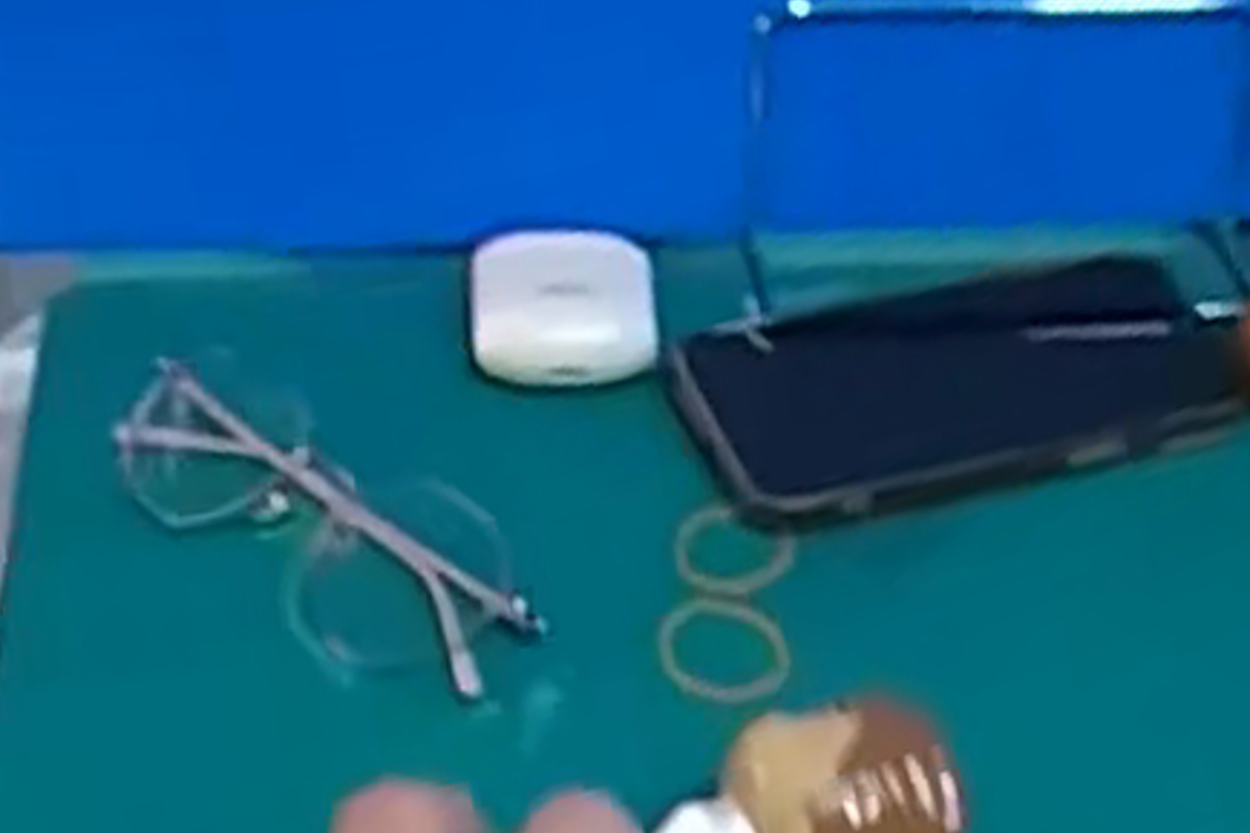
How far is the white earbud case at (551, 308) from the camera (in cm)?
57.7
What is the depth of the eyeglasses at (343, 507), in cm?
50.9
